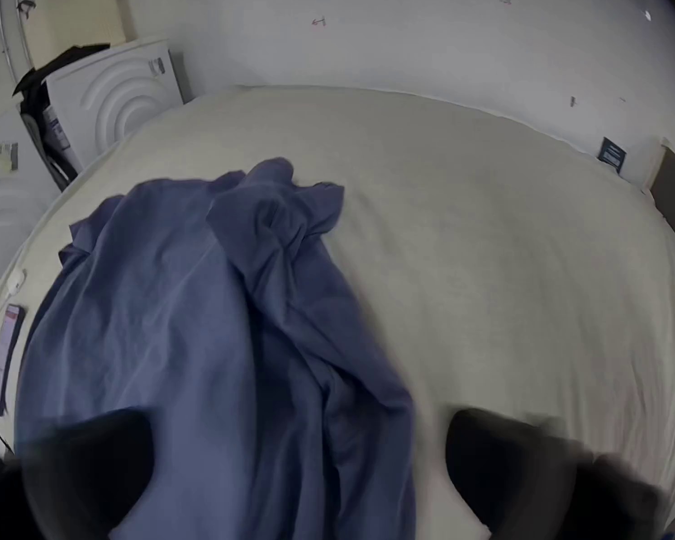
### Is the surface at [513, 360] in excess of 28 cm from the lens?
Nope.

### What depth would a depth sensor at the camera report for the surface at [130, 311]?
17.3 cm.

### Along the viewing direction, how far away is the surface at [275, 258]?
16.8 cm.

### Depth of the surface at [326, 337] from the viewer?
15.3 cm.

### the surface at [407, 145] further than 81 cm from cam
Nope.

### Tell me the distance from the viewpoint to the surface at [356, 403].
14.3 cm.

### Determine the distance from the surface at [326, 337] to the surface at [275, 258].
6.2 cm.

